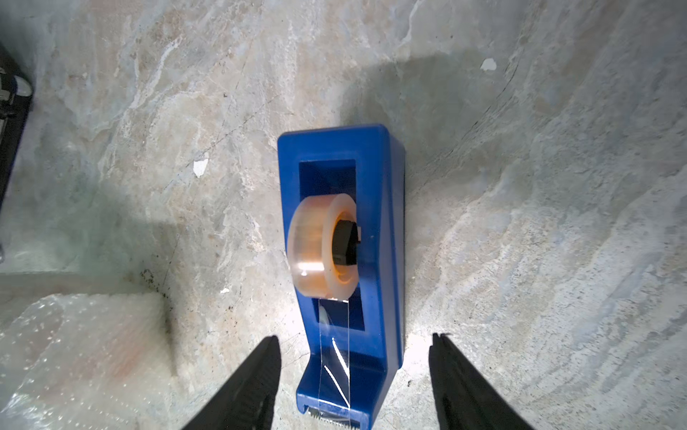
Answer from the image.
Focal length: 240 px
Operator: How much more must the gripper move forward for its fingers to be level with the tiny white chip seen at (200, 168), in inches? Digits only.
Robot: 6.2
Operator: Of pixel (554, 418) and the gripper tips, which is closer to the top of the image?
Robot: the gripper tips
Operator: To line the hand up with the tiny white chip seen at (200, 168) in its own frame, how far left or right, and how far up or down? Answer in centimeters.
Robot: left: 14.2, up: 2.1
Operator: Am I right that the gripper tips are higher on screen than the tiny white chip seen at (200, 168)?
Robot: no
